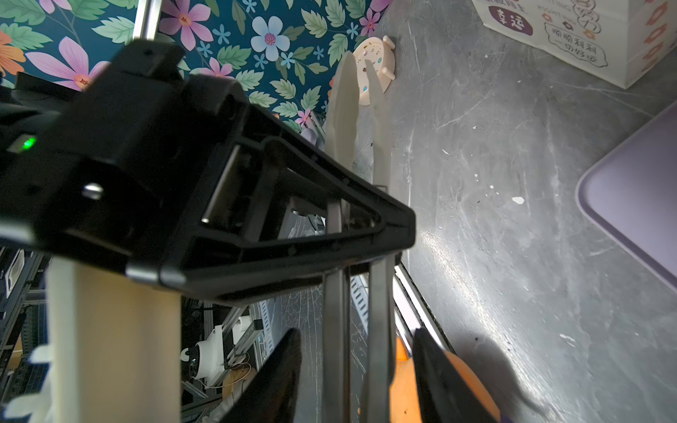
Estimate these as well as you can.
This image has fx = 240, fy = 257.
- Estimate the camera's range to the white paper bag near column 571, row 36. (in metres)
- 0.247 m
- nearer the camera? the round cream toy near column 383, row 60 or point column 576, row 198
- point column 576, row 198
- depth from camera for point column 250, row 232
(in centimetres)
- 8.3 cm
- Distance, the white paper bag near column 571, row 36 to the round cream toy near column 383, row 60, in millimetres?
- 302 mm
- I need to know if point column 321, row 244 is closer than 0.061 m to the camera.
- no
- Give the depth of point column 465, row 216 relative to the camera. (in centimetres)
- 34.9 cm
